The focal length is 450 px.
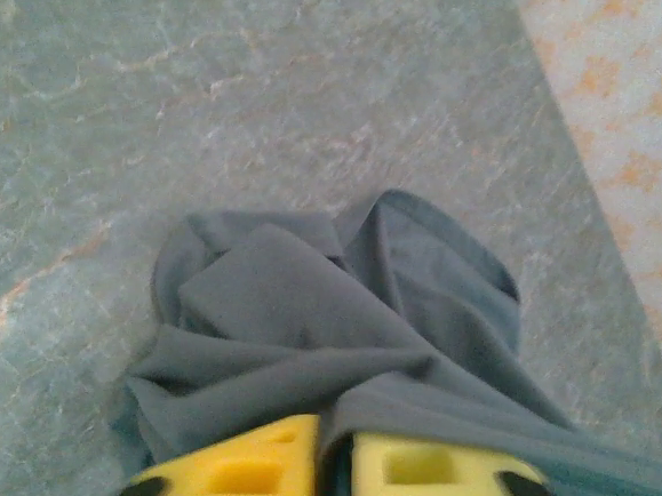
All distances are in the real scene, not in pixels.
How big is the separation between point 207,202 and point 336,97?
6.53 inches

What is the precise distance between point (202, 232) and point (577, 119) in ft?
1.928

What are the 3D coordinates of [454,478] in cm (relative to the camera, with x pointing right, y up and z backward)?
(1.9, -3.5, -6.7)

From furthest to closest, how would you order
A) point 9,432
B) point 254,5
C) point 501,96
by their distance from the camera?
point 501,96
point 254,5
point 9,432

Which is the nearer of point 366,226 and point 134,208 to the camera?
point 134,208

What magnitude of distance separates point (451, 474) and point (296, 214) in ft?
0.988

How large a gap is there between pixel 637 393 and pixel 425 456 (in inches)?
24.01

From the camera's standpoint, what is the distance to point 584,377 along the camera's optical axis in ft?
1.639

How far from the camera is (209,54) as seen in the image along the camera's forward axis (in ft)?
1.182

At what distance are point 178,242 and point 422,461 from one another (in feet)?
0.872

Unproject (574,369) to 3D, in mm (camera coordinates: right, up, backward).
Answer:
(269, -135, -494)

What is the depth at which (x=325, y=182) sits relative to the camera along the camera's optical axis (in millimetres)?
386

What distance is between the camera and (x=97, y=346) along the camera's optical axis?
10.71 inches

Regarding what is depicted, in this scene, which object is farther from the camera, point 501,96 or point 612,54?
point 612,54

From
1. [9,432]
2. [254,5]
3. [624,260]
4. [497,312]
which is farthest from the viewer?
[624,260]

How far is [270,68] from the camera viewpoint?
387 millimetres

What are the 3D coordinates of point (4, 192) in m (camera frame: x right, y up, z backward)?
(-0.197, 0.033, -0.267)

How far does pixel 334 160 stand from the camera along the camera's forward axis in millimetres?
397

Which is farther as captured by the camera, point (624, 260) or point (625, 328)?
point (624, 260)

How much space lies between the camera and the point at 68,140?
0.959 ft

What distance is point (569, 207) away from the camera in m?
0.564

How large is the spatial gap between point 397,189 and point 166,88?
0.690 ft

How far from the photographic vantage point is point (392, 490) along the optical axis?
0.196 feet
